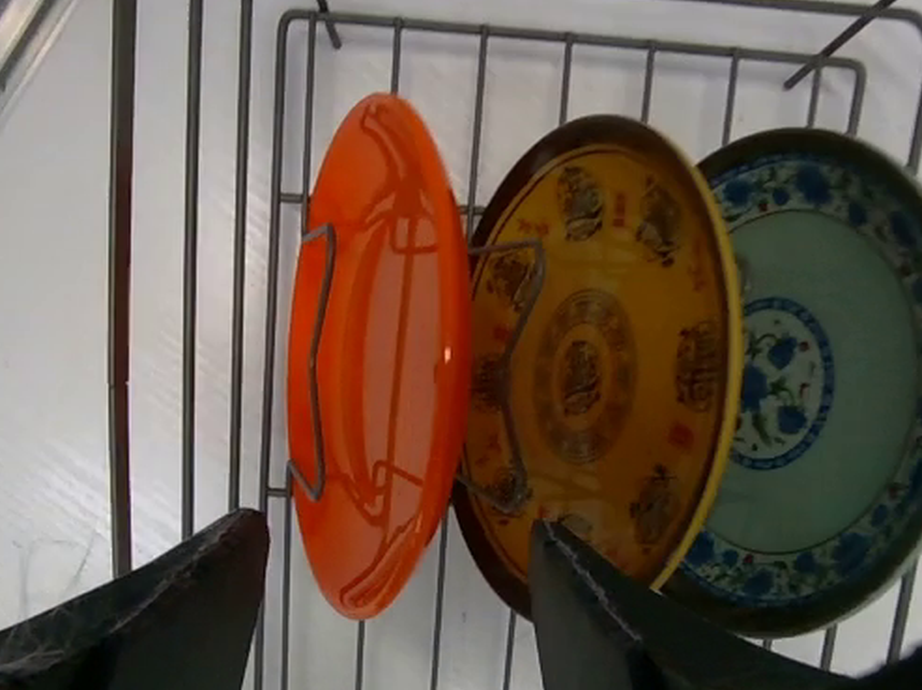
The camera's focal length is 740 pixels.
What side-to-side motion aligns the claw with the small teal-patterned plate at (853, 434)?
4.7 inches to the right
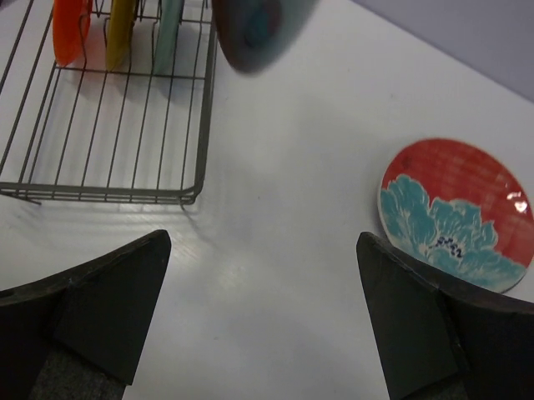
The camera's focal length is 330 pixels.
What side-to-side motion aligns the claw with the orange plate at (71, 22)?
9.7 inches to the left
